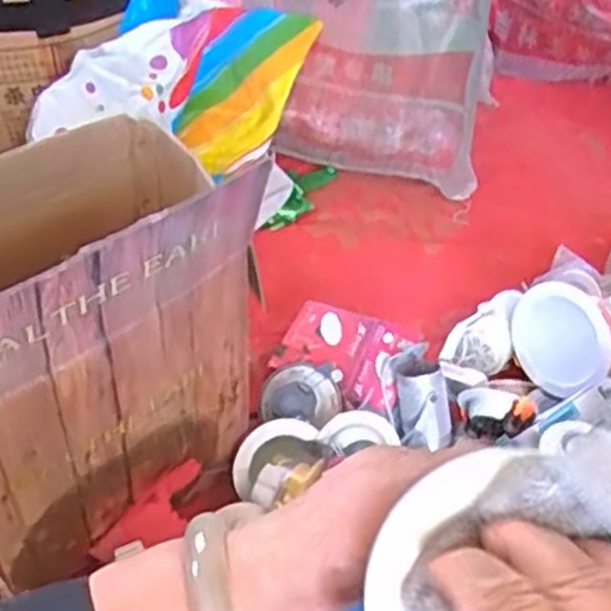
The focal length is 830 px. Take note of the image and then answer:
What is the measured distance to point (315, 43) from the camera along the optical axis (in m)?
1.284

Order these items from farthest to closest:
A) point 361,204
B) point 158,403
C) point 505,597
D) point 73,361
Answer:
point 361,204 > point 158,403 > point 73,361 > point 505,597

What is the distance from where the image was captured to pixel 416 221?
4.255 feet

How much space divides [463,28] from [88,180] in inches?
28.17

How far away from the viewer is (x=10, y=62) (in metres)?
1.171

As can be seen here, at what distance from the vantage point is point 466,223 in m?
1.308

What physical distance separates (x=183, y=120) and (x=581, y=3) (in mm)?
734

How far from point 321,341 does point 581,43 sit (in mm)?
866

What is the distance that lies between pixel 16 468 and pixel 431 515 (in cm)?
46.6

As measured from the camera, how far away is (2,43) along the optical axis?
1.166m

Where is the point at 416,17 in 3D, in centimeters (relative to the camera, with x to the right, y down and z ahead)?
(17.3, -44.9, 129.2)

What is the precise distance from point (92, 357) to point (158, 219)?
0.120 meters

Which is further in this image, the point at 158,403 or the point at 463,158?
the point at 463,158

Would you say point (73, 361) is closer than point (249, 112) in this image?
Yes

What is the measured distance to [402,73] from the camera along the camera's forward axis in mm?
1287

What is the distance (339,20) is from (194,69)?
0.255m

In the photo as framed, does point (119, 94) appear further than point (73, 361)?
Yes

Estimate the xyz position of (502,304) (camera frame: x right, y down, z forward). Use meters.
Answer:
(0.255, -0.001, 1.065)

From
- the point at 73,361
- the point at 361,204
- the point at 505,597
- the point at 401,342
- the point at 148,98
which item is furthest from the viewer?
the point at 361,204

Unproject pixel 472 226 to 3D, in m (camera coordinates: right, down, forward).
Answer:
(0.264, -0.125, 1.307)

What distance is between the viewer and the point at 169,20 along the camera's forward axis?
123.6 cm

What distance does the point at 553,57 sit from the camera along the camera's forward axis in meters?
1.557

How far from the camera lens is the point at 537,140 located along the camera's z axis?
154.6cm
